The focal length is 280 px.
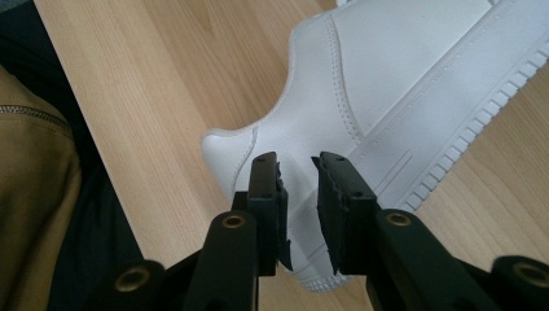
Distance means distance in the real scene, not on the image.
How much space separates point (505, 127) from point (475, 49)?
0.123 m

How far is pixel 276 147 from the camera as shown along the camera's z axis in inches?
5.04

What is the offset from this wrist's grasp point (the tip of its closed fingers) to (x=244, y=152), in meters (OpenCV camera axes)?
(-0.023, -0.008, 0.021)

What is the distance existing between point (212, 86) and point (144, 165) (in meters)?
0.079

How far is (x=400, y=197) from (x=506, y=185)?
0.138m

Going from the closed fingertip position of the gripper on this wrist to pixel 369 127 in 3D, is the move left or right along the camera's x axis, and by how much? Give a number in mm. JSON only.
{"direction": "right", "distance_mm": 32}

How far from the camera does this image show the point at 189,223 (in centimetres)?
20.0

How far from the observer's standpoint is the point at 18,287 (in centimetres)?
23.5

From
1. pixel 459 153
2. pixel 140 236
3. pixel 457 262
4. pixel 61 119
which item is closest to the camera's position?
pixel 457 262

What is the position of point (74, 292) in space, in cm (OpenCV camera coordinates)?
(-18.5, 12.7, 25.9)

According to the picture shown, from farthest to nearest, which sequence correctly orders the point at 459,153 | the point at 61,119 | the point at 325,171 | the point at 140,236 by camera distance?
the point at 61,119 → the point at 140,236 → the point at 459,153 → the point at 325,171

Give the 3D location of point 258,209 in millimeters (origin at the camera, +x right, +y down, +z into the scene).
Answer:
(-4, 14, 74)

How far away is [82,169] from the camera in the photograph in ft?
0.942

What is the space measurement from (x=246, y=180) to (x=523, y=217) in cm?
19.5

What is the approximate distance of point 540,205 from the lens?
19.3cm

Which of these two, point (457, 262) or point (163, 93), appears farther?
point (163, 93)

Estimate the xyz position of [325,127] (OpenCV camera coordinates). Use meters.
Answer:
(0.023, -0.012, 0.124)

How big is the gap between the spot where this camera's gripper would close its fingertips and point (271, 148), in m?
0.021

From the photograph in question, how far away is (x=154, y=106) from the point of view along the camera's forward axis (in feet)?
0.718

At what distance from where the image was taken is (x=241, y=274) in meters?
0.052

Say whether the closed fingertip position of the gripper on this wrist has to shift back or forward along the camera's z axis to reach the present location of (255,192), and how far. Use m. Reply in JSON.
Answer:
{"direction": "back", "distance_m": 0.036}

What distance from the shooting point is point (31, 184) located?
0.779 feet

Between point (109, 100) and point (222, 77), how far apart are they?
0.299 ft

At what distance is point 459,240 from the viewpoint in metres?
0.191

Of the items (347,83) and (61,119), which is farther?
(61,119)

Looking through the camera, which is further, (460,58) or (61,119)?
(61,119)

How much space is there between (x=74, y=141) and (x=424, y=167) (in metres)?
0.322
